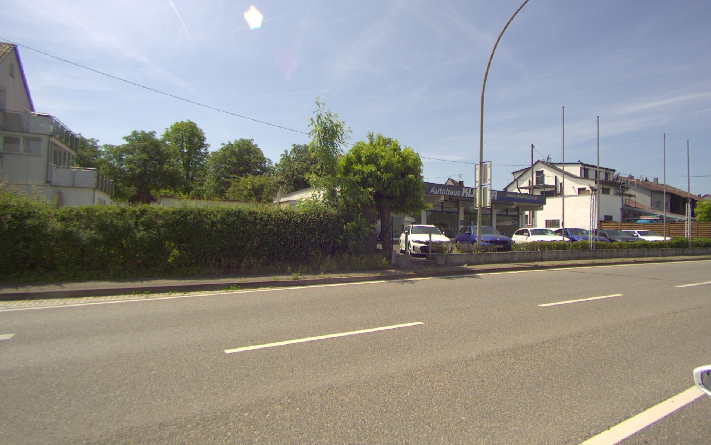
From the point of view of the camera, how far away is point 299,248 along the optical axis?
35.4ft

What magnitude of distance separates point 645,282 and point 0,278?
15986mm

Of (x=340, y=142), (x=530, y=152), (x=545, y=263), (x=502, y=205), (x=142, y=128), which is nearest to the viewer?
(x=340, y=142)

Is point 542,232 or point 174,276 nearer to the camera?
point 174,276

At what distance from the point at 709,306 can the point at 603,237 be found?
55.2 ft

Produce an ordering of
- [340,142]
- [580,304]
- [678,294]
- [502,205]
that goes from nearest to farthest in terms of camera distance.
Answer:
[580,304] → [678,294] → [340,142] → [502,205]

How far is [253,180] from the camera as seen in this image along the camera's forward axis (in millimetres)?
29156

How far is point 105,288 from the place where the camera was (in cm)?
763

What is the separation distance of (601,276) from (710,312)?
15.1 feet

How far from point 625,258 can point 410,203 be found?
1133cm

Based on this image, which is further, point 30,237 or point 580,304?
point 30,237

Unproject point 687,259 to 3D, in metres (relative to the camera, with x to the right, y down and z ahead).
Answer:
(16.35, 1.62, 18.14)

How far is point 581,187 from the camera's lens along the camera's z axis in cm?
3867

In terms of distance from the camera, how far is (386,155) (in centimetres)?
1175

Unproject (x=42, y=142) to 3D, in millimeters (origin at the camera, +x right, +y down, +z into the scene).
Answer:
(-18983, -4800, 21935)

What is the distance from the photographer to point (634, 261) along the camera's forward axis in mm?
16160

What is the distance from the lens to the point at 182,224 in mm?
9416

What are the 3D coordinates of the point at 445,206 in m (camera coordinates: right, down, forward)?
(7.74, -1.60, 32.42)

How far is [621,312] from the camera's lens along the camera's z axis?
21.3ft

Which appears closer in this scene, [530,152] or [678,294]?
[678,294]

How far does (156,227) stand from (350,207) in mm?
5887

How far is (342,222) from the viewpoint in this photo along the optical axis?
36.7 feet

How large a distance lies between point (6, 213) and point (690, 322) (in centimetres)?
1351
